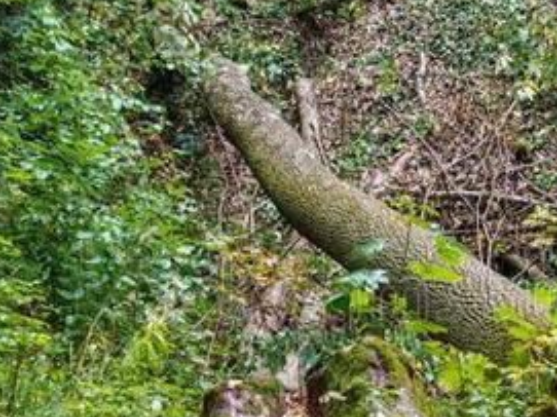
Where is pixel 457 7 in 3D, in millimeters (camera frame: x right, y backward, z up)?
(2126, -12765, 2396)

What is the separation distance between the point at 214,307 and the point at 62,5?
4.35 m

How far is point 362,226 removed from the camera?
8688 millimetres

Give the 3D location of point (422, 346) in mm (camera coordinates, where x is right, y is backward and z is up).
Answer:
(870, -6436, -835)

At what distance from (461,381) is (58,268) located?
3.88m

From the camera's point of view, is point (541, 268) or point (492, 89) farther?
point (492, 89)

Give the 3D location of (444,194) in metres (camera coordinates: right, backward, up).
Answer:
(1.62, -10.41, 0.15)

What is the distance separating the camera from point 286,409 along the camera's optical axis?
235 inches

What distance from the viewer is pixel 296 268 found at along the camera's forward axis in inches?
363

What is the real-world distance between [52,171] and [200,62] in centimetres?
292

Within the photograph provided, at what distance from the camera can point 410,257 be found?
8057 millimetres

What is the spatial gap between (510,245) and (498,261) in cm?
22

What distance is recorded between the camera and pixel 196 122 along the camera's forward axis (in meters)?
12.2

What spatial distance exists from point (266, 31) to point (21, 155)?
563 centimetres

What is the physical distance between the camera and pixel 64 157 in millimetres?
8898

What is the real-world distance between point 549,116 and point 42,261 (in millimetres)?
5500

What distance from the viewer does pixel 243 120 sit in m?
11.0

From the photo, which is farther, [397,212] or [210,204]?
[210,204]

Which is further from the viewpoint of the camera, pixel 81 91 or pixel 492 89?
pixel 492 89

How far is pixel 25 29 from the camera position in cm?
990

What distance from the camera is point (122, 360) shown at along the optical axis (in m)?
7.46
